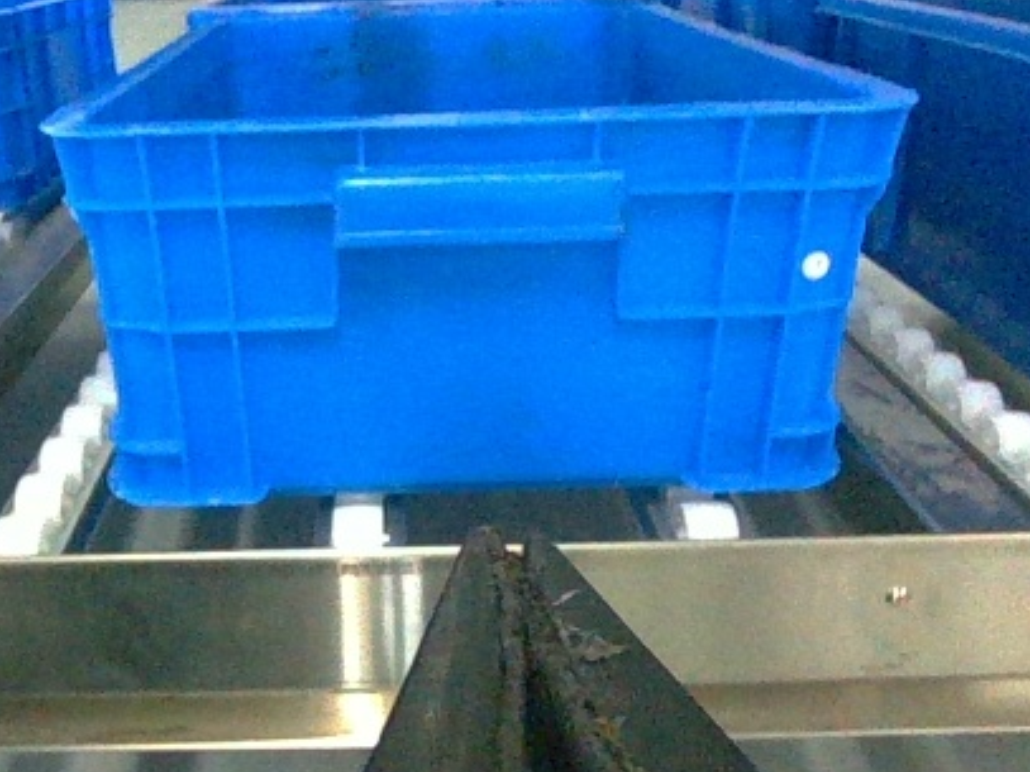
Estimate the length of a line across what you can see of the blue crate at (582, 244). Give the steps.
Real span: about 29.2 cm
Opposite edges: (96, 259), (860, 237)
Apparent span = sqrt((860 - 96)^2 + (259 - 237)^2) = 764 px
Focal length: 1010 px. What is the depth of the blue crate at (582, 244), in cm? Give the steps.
Depth = focal length * real span / apparent span = 1010 * 29.2 / 764 = 38.6 cm
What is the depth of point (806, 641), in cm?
37.6
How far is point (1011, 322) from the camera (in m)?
0.472
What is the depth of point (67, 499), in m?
0.501
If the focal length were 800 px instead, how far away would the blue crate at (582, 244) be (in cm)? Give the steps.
Depth = focal length * real span / apparent span = 800 * 29.2 / 764 = 30.6 cm
